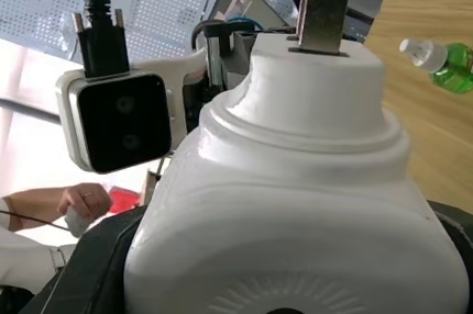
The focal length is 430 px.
Input: I'm wondering whether the white cap at (x=429, y=55) is less wide than 4 cm. True or false?
Output: true
Input: How far off is the white cap at (x=429, y=55) from whoever took this picture?
Output: approx. 41.6 cm
Input: How far is the bottle at (x=455, y=66) from me, looking through this camera?
Output: approx. 41.6 cm
Input: If you measured straight from the white cap at (x=429, y=55) to the bottle at (x=455, y=66) with a ruler, what would you get?
Output: approx. 2.8 cm
